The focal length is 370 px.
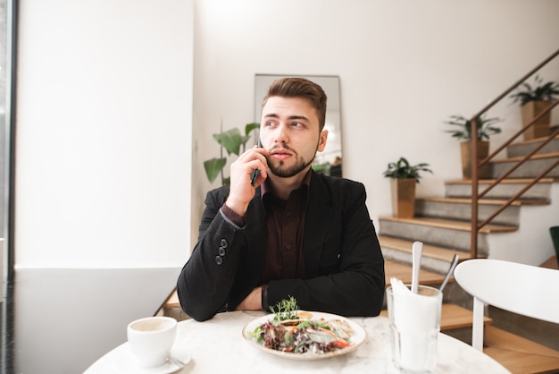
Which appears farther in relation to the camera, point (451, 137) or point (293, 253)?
point (451, 137)

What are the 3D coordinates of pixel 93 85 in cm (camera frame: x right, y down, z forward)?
(-125, -68, 247)

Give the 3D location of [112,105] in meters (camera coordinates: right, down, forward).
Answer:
(-1.12, -0.55, 2.47)

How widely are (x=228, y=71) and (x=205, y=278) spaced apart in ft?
10.1

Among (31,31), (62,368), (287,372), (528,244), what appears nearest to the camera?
(287,372)

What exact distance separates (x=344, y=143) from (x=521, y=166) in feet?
5.96

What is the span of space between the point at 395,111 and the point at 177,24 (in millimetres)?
2553

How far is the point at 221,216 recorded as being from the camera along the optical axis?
1.09 m

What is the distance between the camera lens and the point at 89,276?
229cm

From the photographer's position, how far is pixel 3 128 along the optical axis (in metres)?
2.40

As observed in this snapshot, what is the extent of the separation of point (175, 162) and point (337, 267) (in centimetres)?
157

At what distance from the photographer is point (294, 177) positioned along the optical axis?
141cm

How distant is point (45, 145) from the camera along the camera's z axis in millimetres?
2465

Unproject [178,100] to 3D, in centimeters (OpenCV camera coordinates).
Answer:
(-69, -59, 251)

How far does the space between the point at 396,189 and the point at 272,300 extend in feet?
10.0

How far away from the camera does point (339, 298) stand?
110 centimetres

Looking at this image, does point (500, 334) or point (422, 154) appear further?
point (422, 154)

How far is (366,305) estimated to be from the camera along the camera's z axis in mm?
1090

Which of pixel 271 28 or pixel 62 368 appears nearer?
pixel 62 368

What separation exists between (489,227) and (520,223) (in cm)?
25

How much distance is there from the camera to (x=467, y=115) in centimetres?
426

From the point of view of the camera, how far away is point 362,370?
708 millimetres

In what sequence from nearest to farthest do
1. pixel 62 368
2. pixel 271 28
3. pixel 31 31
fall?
1. pixel 62 368
2. pixel 31 31
3. pixel 271 28
